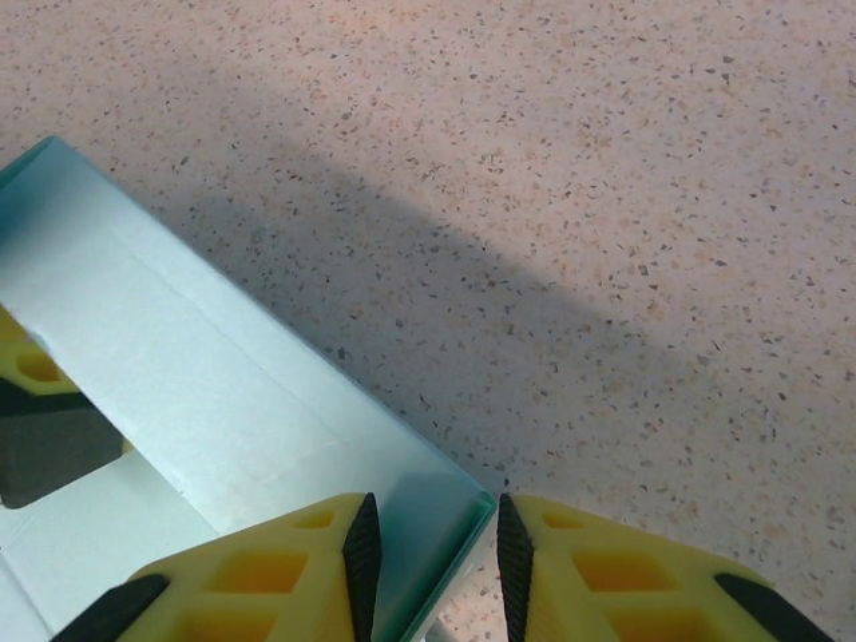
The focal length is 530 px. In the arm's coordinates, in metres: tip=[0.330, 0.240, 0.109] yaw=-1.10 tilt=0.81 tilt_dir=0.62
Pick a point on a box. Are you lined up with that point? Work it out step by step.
Box: pixel (242, 421)
Going straight down, the gripper lands at: (437, 520)
Gap right in the image: about -0.038 m
Gap up in the image: about 0.018 m
Image right, in the arm's axes = (cos(yaw), sin(yaw)) = (cos(-1.10), sin(-1.10)) = (0.454, -0.891)
Image up, in the arm's axes = (-sin(yaw), cos(yaw)) = (0.891, 0.454)
Move = gap right * image right + gap up * image up = -0.038 * (0.454, -0.891) + 0.018 * (0.891, 0.454) = (-0.001, 0.042) m
Goal = tip + move = (0.330, 0.240) + (-0.001, 0.042) = (0.329, 0.282) m
Length of the move = sqrt((-0.001)^2 + 0.042^2) = 0.042 m
Lined up (within 0.02 m)? 0.042 >= 0.02, so no
